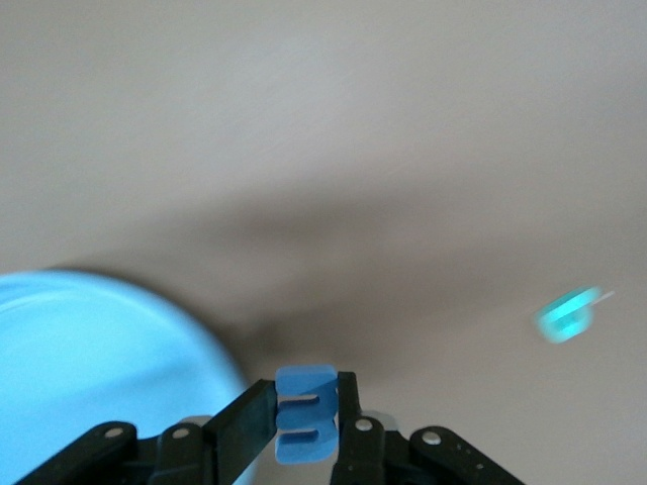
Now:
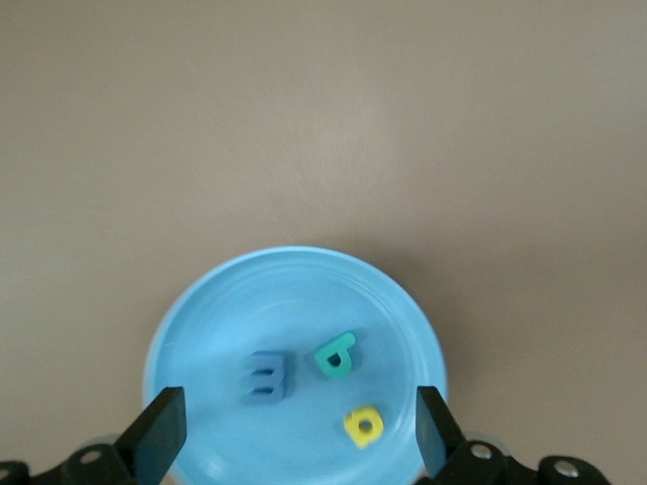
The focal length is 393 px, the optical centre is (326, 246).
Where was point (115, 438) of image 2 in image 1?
on the gripper
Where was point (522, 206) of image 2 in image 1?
[354, 228]
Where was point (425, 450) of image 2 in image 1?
on the gripper
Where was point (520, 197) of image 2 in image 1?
[352, 217]
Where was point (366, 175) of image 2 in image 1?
[160, 183]
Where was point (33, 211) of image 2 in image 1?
out of view
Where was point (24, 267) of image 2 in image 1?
out of view
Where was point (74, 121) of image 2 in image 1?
out of view
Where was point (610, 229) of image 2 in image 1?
[454, 257]
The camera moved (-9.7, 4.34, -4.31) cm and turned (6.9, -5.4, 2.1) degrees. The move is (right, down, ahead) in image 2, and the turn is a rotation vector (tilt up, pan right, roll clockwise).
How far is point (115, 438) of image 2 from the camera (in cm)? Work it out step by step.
Match in image 1: it moves with the camera, so can't triangulate
Depth by eye ≈ 27.4 cm
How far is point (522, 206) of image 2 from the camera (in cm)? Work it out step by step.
Match in image 1: (354, 228)
Lens distortion: small
Corrected for the turn = (354, 228) rotated by (-6.9, 5.4, -2.1) degrees = (392, 274)
Shift in x = 392 - 522 = -130 px
Pixels from centre = 392 - 326 = 66 px
Depth = (focal length · move right - pixels from centre · move ahead) / shift = (393 · (-9.7) - 66 · (-4.31)) / (-130) = (-3812.1 - (-284.46)) / (-130) = -3527.64 / (-130) = 27.1 cm
